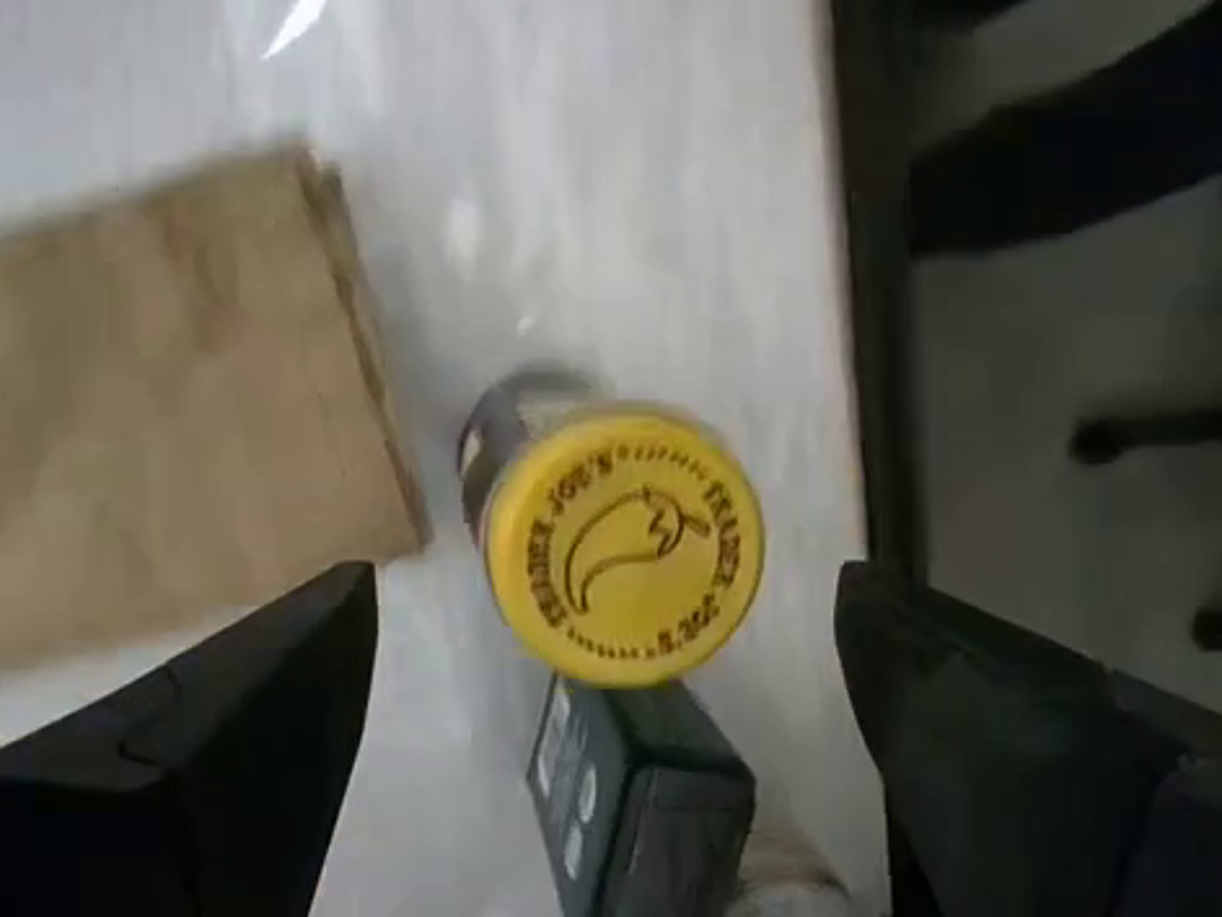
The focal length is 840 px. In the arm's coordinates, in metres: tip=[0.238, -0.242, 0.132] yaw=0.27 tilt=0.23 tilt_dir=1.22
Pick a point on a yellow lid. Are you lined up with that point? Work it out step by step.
Yellow lid: at (627, 547)
Spot straight below the gripper: (565, 528)
Gap right in the picture: about 0.012 m
Gap up in the picture: about -0.004 m
Picture right, in the arm's axes = (cos(yaw), sin(yaw)) = (cos(0.27), sin(0.27)) = (0.964, 0.267)
Picture up, in the arm's axes = (-sin(yaw), cos(yaw)) = (-0.267, 0.964)
Move = gap right * picture right + gap up * picture up = 0.012 * (0.964, 0.267) + (-0.004) * (-0.267, 0.964) = (0.013, -0.001) m
New position = tip + move = (0.238, -0.242) + (0.013, -0.001) = (0.251, -0.243) m
Length of the move = sqrt(0.013^2 + (-0.001)^2) = 0.013 m
Lined up (within 0.02 m)? 0.013 < 0.02, so yes
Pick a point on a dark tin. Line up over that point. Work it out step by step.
Dark tin: at (643, 793)
Spot straight below the gripper: (565, 528)
Gap right in the picture: about 0.023 m
Gap up in the picture: about -0.068 m
Picture right, in the arm's axes = (cos(yaw), sin(yaw)) = (cos(0.27), sin(0.27)) = (0.964, 0.267)
Picture up, in the arm's axes = (-sin(yaw), cos(yaw)) = (-0.267, 0.964)
Move = gap right * picture right + gap up * picture up = 0.023 * (0.964, 0.267) + (-0.068) * (-0.267, 0.964) = (0.040, -0.059) m
New position = tip + move = (0.238, -0.242) + (0.040, -0.059) = (0.278, -0.301) m
Length of the move = sqrt(0.040^2 + (-0.059)^2) = 0.071 m
Lined up before moving (within 0.02 m)? 0.071 >= 0.02, so no
